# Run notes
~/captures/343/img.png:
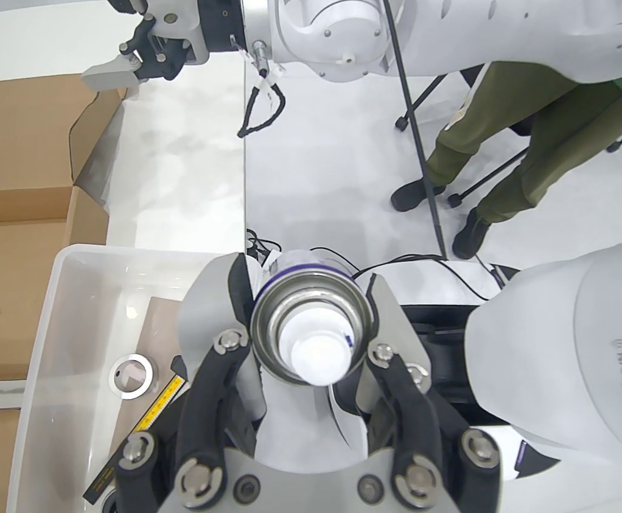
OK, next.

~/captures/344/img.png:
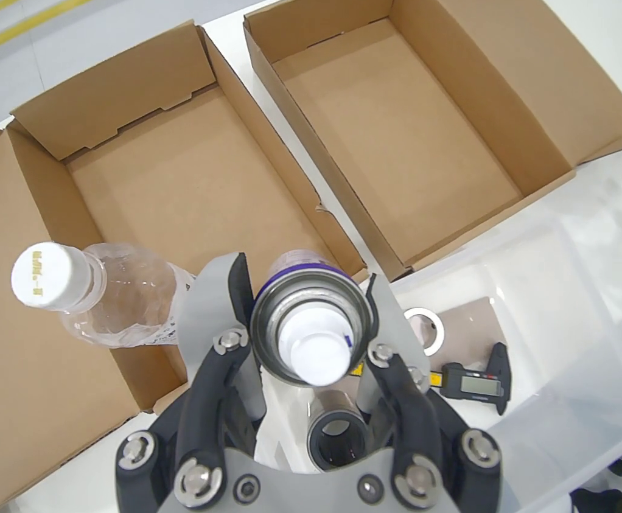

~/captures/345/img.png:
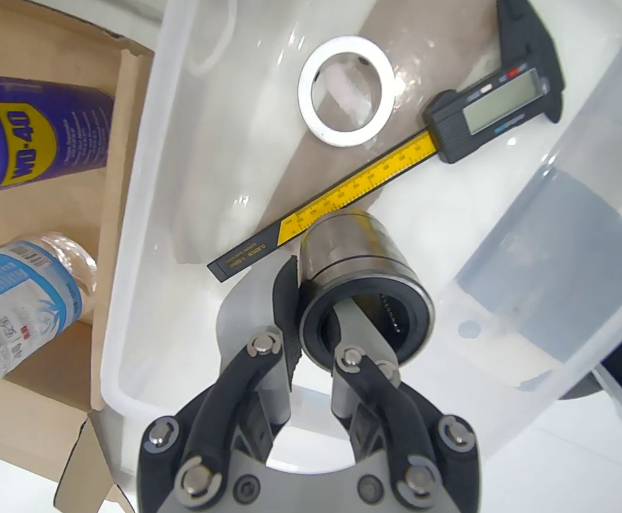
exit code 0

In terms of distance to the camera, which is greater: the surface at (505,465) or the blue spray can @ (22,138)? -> The surface at (505,465)
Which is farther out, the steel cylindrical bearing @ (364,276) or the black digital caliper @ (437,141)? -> The black digital caliper
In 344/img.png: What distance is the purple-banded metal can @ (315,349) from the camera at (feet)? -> 0.3 ft
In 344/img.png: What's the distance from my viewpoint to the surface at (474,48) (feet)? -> 1.1 ft
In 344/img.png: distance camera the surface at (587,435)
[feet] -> 0.7 ft
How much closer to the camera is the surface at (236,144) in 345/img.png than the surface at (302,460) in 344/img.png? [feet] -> 0.3 ft
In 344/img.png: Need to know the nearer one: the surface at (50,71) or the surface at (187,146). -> The surface at (187,146)
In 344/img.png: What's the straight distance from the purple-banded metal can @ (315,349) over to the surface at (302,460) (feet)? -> 0.8 ft
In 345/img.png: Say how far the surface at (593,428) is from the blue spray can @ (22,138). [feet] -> 6.6 ft
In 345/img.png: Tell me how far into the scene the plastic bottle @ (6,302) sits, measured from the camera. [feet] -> 0.5 ft
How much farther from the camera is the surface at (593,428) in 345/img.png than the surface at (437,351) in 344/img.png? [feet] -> 3.0 ft
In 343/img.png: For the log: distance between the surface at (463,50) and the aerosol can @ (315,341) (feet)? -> 1.2 ft
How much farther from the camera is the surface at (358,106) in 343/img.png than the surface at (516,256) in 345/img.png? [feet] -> 4.2 ft
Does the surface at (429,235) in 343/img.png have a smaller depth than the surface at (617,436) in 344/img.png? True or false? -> False
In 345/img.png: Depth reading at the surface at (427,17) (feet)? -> 0.5 ft
